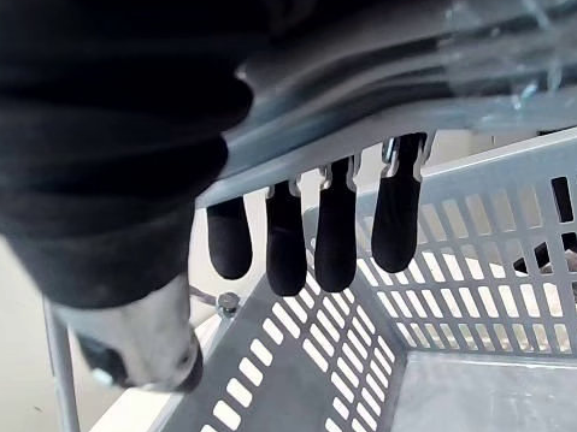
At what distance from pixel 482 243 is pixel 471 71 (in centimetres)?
22.1

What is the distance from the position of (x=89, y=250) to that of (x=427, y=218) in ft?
0.924

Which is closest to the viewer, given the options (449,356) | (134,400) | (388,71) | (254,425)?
(388,71)

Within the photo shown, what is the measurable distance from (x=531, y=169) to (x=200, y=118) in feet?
0.723

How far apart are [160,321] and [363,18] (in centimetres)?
7.1

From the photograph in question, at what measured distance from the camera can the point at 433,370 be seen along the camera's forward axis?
0.325 metres

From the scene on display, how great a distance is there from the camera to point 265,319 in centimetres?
25.0

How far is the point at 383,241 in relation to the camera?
0.401 feet

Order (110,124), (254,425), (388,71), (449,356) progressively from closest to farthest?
(110,124) < (388,71) < (254,425) < (449,356)

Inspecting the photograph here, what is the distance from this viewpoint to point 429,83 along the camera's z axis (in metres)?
0.073

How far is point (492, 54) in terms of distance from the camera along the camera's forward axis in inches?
2.59

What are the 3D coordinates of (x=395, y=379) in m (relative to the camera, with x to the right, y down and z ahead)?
(0.096, 0.148, 0.333)

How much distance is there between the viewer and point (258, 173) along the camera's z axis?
3.84 inches

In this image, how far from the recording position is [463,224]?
0.921ft

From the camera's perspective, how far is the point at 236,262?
135 millimetres

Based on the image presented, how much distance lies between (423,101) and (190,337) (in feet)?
0.249

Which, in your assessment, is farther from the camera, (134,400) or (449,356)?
(134,400)

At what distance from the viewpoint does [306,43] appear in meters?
0.065

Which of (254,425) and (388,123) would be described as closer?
(388,123)

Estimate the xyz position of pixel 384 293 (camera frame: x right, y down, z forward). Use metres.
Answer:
(0.087, 0.070, 0.332)

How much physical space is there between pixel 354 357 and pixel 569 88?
0.291m

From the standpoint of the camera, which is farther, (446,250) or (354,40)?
(446,250)

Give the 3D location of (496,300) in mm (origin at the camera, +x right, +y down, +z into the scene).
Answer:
(155, 63, 279)
